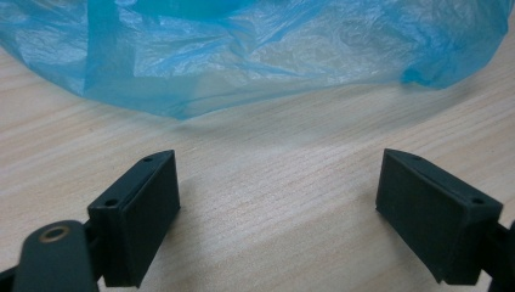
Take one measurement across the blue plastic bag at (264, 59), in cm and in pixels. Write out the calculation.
Real size ≈ 23.8 cm
Edges: (20, 59), (490, 59)
Size in the image = 490 − 20 = 470 px
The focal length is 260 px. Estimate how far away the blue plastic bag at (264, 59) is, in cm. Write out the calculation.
Depth = focal length × real size / size in the image = 260 × 23.8 / 470 = 13.2 cm
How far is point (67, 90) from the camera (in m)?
0.133
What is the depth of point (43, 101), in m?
0.129
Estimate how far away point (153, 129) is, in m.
0.123
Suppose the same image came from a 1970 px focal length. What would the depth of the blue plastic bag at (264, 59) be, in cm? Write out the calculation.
Depth = focal length × real size / size in the image = 1970 × 23.8 / 470 = 99.8 cm
